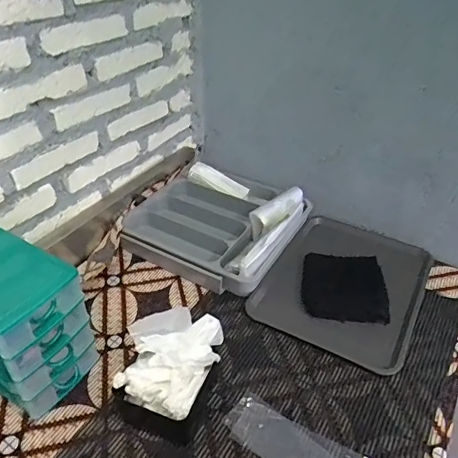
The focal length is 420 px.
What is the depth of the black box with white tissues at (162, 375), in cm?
63.4
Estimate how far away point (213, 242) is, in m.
0.957
